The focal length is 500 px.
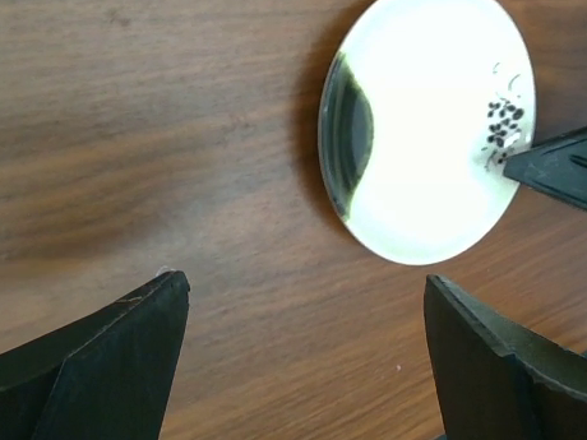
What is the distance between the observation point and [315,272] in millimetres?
265

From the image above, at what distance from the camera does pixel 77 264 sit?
21.1 centimetres

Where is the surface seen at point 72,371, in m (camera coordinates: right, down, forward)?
(-0.037, 0.025, 0.086)

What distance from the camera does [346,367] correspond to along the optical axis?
29.0cm

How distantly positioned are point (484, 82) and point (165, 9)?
183 millimetres

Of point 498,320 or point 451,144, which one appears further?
point 451,144

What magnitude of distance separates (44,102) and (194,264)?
91 mm

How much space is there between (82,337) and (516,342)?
0.08 metres

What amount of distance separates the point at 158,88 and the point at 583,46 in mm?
292

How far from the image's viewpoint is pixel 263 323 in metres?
0.26

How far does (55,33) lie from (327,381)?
217mm

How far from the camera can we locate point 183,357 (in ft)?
0.79

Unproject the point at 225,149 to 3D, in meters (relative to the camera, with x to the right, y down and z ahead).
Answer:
(-0.031, -0.032, 0.228)

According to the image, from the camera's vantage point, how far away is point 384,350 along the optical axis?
0.30 m

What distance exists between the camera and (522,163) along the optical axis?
27.0 cm

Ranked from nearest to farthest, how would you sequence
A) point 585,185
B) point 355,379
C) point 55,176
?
point 55,176, point 585,185, point 355,379

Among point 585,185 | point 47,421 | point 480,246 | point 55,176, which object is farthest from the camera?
point 480,246

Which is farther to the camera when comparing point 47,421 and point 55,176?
point 55,176

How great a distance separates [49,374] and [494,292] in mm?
313

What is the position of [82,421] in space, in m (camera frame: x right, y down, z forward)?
(-0.036, 0.035, 0.089)

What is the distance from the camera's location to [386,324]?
0.30 m

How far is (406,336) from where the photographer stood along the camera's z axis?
0.31 m

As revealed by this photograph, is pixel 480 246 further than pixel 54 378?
Yes
